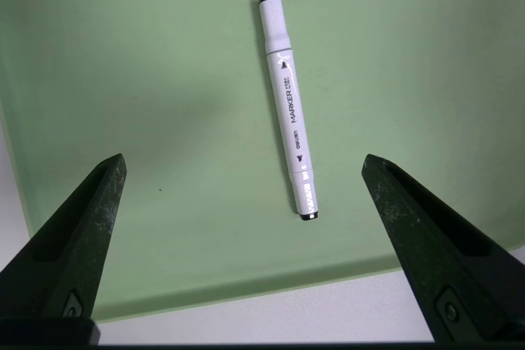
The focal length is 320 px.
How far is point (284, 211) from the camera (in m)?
0.238
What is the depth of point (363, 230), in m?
0.246
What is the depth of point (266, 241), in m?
0.241
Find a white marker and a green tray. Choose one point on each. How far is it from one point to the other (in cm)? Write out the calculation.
White marker: pixel (289, 106), depth ≈ 21.0 cm
Green tray: pixel (100, 92), depth ≈ 21.3 cm
Gap in the image plane ≈ 12.6 cm
Depth gap = 21.3 − 21.0 = 0.3 cm
Total distance = √(gap in the image plane² + depth gap²) = √(12.6² + 0.3²) = 12.6 cm
